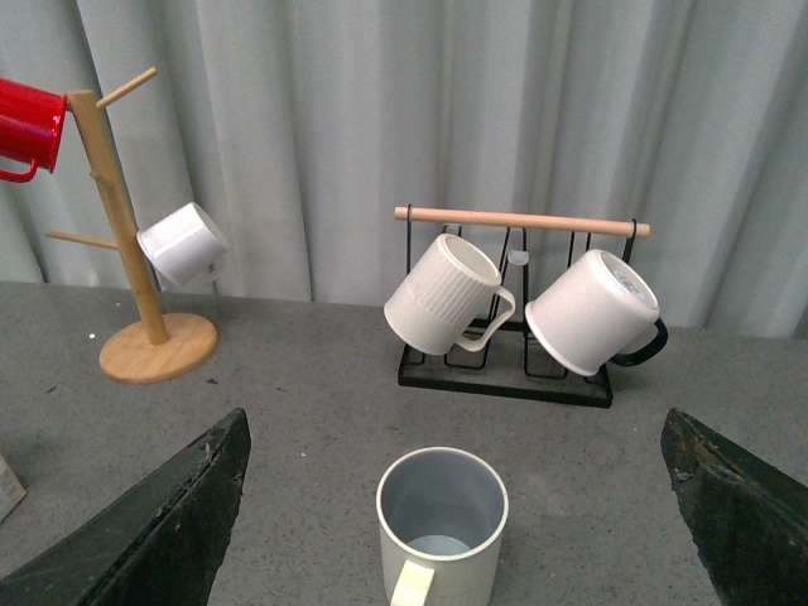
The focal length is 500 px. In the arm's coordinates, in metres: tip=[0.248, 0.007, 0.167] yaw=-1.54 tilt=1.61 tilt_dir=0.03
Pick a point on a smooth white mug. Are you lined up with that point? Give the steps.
Smooth white mug: pixel (592, 312)
Going straight down, the gripper lands: below the picture
Gap right in the picture ≈ 0.152 m
Gap up in the picture ≈ 0.311 m
Picture right, in the arm's axes = (cos(yaw), sin(yaw)) = (cos(-1.54), sin(-1.54)) = (0.031, -1.000)
Picture up, in the arm's axes = (-sin(yaw), cos(yaw)) = (1.000, 0.031)
Move = gap right × picture right + gap up × picture up = 0.152 × (0.031, -1.000) + 0.311 × (1.000, 0.031) = (0.316, -0.142) m
New position = tip + move = (0.248, 0.007) + (0.316, -0.142) = (0.564, -0.135) m
Length of the move = √(0.316² + (-0.142)²) = 0.346 m
Lined up (within 0.02 m)? 0.346 ≥ 0.02, so no
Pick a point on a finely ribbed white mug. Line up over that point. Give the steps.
Finely ribbed white mug: pixel (442, 294)
Going straight down, the gripper lands: below the picture
Gap right in the picture ≈ 0.022 m
Gap up in the picture ≈ 0.343 m
Picture right, in the arm's axes = (cos(yaw), sin(yaw)) = (cos(-1.54), sin(-1.54)) = (0.031, -1.000)
Picture up, in the arm's axes = (-sin(yaw), cos(yaw)) = (1.000, 0.031)
Move = gap right × picture right + gap up × picture up = 0.022 × (0.031, -1.000) + 0.343 × (1.000, 0.031) = (0.344, -0.011) m
New position = tip + move = (0.248, 0.007) + (0.344, -0.011) = (0.592, -0.004) m
Length of the move = √(0.344² + (-0.011)²) = 0.344 m
Lined up to begin with (within 0.02 m)? 0.344 ≥ 0.02, so no
